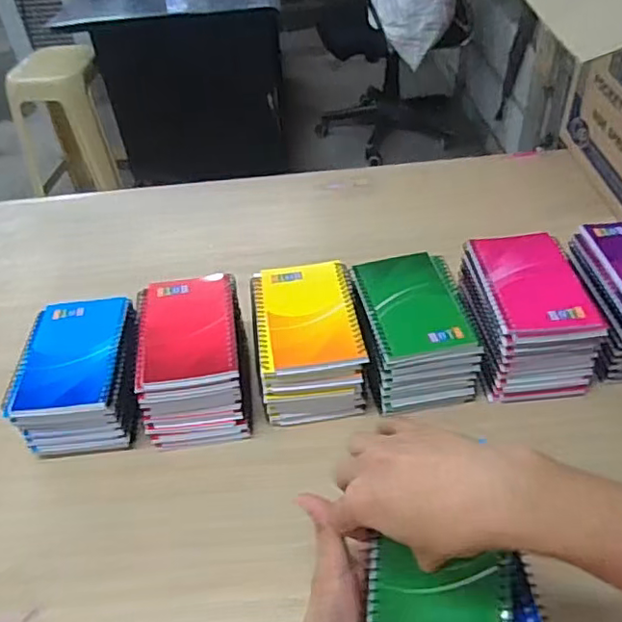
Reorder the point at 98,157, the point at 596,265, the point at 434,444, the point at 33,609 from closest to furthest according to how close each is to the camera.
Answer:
the point at 434,444, the point at 33,609, the point at 596,265, the point at 98,157

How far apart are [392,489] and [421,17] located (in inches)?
97.59

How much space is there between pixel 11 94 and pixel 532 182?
221.7cm

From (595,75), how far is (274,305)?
1.885 feet

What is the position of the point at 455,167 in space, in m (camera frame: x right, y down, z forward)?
(0.227, -0.226, 0.922)

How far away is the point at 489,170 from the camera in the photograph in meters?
0.91

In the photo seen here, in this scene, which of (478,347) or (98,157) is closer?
(478,347)

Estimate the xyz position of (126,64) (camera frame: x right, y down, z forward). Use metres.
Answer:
(-0.743, -0.991, 2.367)

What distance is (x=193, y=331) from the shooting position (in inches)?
20.97

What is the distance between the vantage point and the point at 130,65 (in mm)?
2370

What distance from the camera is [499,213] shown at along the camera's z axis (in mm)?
849

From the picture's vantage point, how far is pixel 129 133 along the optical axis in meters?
2.48

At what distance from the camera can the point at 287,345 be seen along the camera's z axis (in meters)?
0.52

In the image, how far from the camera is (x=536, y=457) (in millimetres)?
290

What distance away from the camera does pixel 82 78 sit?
2.33 metres

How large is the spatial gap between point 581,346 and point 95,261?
63.2cm

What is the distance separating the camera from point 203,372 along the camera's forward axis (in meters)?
0.50

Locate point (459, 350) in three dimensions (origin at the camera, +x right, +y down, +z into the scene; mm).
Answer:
(131, 35, 518)

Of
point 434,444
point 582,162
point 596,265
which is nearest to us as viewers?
point 434,444

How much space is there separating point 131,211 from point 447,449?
65.3 centimetres

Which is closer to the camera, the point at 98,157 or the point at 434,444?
the point at 434,444

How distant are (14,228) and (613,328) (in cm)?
76.9
